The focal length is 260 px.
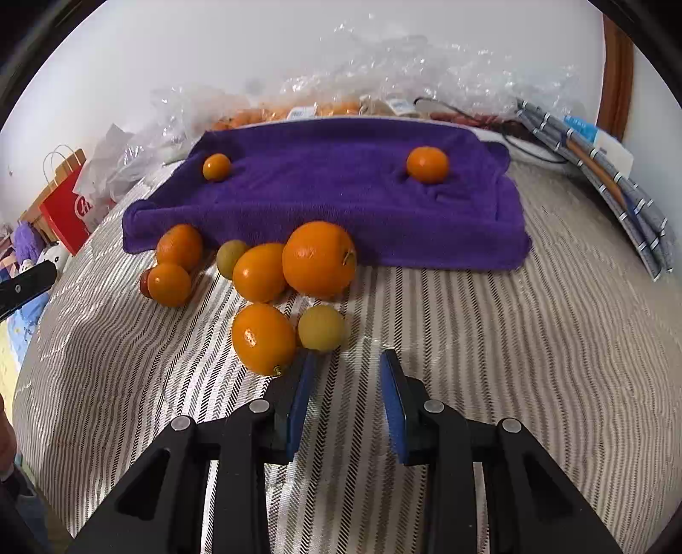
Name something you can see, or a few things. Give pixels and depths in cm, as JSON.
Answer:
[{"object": "purple towel", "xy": [341, 188], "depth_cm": 22.1}, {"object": "yellow-green fruit", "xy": [320, 327], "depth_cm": 12.3}]

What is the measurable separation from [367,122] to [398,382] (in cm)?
30.1

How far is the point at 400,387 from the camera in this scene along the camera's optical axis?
84 millimetres

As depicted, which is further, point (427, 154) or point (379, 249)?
point (427, 154)

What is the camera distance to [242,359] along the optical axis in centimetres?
11.6

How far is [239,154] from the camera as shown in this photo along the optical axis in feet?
0.981

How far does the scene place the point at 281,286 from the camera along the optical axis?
0.148 m

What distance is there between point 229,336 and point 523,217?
7.89 inches

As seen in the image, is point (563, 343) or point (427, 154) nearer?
point (563, 343)

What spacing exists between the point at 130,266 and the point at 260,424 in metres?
0.235

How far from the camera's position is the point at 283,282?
14.8cm

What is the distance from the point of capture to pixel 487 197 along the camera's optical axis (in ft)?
0.581

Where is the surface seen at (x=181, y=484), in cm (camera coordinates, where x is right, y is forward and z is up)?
(-4.1, 4.2, -4.8)

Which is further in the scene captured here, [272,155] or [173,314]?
[272,155]

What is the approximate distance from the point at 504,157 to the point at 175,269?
0.343 m

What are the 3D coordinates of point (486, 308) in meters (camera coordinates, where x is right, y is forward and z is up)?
(0.084, 0.141, -0.011)

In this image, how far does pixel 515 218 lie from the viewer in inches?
5.57

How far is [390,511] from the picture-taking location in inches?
3.17
